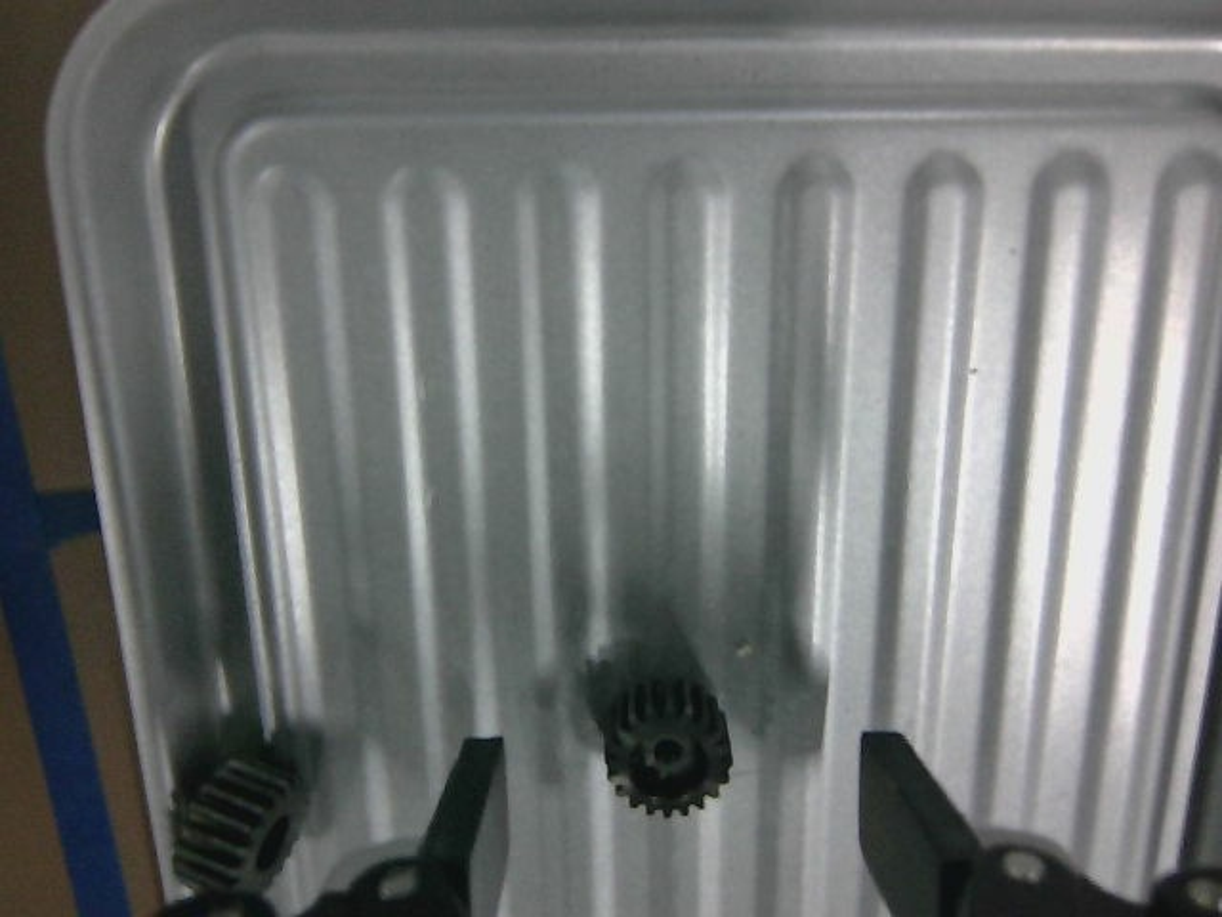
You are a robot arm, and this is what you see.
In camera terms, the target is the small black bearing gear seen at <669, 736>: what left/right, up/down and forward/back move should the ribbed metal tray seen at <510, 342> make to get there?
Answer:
Right 0.026 meters, down 0.066 meters, forward 0.007 meters.
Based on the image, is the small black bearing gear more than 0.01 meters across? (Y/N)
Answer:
Y.
